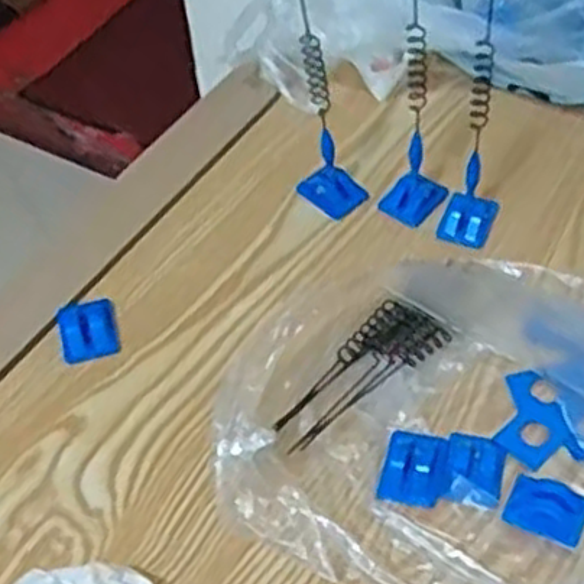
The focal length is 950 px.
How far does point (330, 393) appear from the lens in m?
0.570

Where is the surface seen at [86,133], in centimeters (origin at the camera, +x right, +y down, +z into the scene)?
(-42.6, -32.7, 206.5)

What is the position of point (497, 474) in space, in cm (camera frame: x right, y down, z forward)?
(11.8, 10.5, 53.4)

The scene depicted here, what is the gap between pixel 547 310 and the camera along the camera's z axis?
23.90 inches

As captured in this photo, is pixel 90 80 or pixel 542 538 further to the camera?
pixel 90 80

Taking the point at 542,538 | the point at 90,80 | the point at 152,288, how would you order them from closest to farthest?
1. the point at 542,538
2. the point at 152,288
3. the point at 90,80

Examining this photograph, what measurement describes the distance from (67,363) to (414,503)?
0.236 meters

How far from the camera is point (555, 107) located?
2.464ft

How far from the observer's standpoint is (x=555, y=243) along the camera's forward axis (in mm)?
656

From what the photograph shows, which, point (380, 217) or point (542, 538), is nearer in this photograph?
point (542, 538)

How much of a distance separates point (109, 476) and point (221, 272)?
16.6 cm

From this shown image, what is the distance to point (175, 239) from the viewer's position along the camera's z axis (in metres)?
0.683

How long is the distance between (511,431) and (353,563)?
130 mm

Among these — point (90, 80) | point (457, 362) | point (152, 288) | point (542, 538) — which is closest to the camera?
point (542, 538)

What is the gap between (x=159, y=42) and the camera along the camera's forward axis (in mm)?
2055

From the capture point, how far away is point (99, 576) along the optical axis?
1.564 ft

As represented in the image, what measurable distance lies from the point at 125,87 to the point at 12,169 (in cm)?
28.7

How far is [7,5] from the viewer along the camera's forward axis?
233.4cm

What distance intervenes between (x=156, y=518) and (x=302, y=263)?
209 mm

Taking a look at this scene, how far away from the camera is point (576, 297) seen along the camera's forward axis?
2.007 ft

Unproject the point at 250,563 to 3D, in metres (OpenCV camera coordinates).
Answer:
(-0.023, 0.149, 0.517)

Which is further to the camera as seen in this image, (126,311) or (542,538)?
(126,311)

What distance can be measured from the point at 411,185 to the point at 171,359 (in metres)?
0.211
